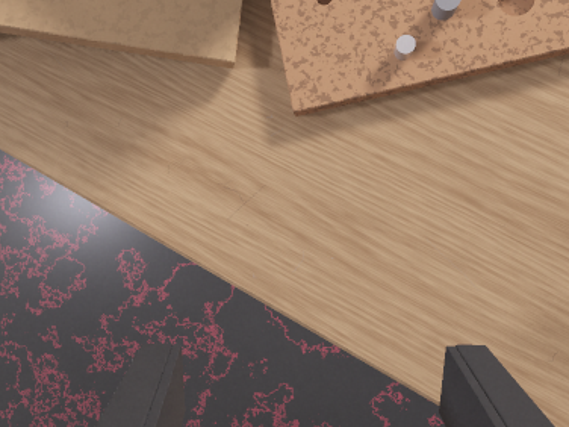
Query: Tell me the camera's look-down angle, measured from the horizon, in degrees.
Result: ~82°.
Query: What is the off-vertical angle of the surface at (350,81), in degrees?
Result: ~90°.
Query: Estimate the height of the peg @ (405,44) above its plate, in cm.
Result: ~0.9 cm.
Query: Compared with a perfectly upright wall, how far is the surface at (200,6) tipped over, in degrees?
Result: ~72°.
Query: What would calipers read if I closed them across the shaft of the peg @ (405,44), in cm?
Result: ~0.7 cm.
